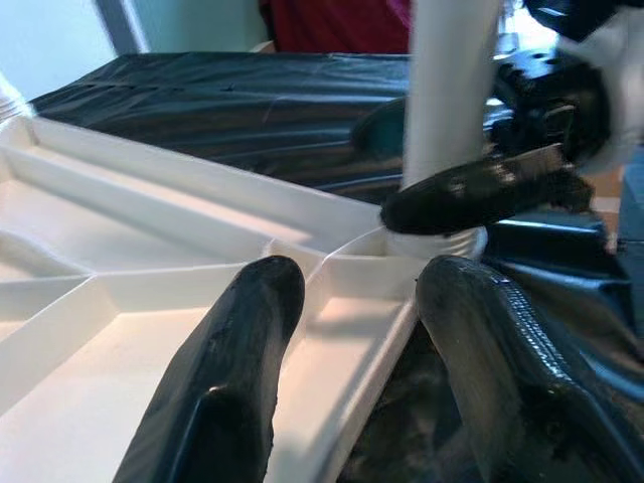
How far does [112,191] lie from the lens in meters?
0.27

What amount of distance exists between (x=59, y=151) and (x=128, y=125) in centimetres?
9.2

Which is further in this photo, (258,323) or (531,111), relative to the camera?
(531,111)

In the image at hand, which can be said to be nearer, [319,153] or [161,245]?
[161,245]

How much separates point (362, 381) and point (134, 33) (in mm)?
936

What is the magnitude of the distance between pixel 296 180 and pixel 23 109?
0.27 meters

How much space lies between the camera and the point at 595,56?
0.16 metres

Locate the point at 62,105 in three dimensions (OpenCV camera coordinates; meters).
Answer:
(-0.339, -0.174, 0.514)

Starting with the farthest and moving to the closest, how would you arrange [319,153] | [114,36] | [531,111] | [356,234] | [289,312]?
[114,36] > [319,153] > [356,234] > [531,111] > [289,312]

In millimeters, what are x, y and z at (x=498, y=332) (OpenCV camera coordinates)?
(28, 15, 66)

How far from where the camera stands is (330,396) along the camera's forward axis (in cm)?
16.3

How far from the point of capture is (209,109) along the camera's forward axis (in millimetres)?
450

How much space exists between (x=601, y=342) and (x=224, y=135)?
34.1 cm

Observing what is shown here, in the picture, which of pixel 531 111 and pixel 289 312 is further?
pixel 531 111

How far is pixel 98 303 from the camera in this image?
0.673ft

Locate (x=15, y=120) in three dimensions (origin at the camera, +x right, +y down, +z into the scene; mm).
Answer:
(-284, -110, 366)

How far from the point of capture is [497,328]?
0.07 m

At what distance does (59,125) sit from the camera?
350mm

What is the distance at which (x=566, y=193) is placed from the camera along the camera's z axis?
15.6 centimetres

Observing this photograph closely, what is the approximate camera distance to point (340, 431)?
0.494ft

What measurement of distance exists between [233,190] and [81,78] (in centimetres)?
50.3

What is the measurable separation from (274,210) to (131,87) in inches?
16.20

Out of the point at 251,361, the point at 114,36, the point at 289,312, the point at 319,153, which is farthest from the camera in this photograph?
the point at 114,36
